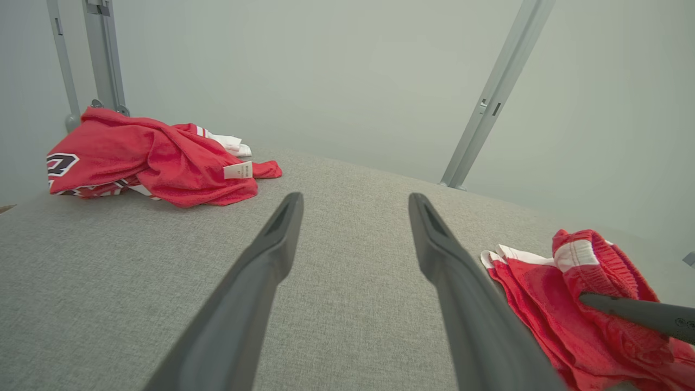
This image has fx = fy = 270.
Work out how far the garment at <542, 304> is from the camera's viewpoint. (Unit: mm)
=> The garment at <542, 304> sits about 250 mm away.
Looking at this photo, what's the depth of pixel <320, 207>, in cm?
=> 32.9 cm, roughly.
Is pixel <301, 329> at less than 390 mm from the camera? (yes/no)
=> Yes
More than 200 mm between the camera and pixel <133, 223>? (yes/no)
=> Yes
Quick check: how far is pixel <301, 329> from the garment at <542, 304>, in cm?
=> That's roughly 23.0 cm.
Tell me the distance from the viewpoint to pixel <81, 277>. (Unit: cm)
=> 19.7 cm or so.
